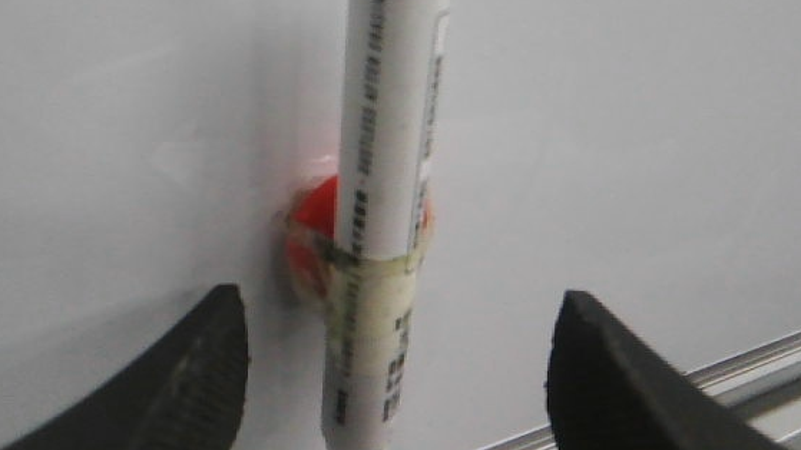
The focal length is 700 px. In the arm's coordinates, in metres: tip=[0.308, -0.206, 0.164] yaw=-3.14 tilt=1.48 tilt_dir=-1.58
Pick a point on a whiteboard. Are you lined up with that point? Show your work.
Whiteboard: at (651, 111)
Where the gripper would land if lowered vertically: (402, 337)
Error right in the image ≈ 0.057 m
Error up in the image ≈ 0.063 m
Image right, in the arm's axes = (cos(yaw), sin(yaw)) = (cos(-3.14), sin(-3.14)) = (-1.000, -0.002)
Image up, in the arm's axes = (-sin(yaw), cos(yaw)) = (0.002, -1.000)
Move = error right × image right + error up × image up = 0.057 × (-1.000, -0.002) + 0.063 × (0.002, -1.000) = (-0.057, -0.063) m
Goal = tip + move = (0.308, -0.206) + (-0.057, -0.063) = (0.251, -0.269) m
Distance to move = √((-0.057)² + (-0.063)²) = 0.085 m
Lined up (within 0.02 m)? 0.085 ≥ 0.02, so no
